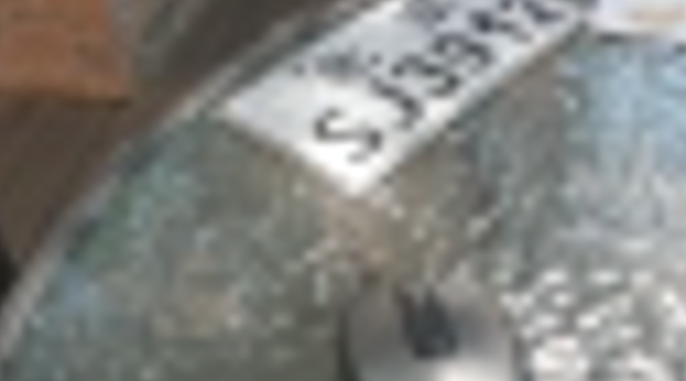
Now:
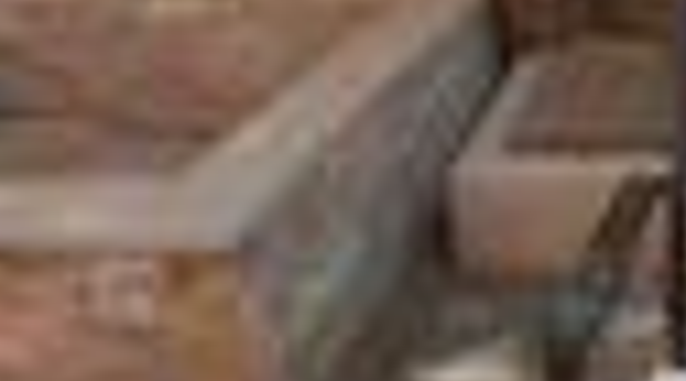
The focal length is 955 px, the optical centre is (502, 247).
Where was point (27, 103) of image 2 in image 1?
out of view
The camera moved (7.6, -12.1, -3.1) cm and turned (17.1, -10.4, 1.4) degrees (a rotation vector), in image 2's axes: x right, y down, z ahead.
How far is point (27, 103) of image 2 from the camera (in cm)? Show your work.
Same point in image 1: out of view, so can't triangulate
Depth ≈ 378.3 cm
